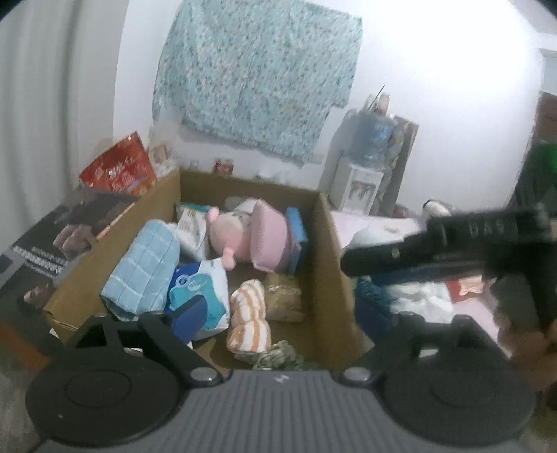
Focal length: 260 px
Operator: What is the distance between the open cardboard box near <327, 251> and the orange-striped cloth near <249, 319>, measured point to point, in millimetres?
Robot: 140 mm.
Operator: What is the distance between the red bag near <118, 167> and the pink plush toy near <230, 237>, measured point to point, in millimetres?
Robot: 1131 mm.
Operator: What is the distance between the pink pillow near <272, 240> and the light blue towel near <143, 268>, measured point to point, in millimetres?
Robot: 199 mm.
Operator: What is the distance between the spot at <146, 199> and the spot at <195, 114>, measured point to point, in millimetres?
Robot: 1480 mm.
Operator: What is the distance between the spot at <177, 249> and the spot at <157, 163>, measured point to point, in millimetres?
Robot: 1455 mm.
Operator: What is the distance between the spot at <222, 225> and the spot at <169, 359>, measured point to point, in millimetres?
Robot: 376 mm.
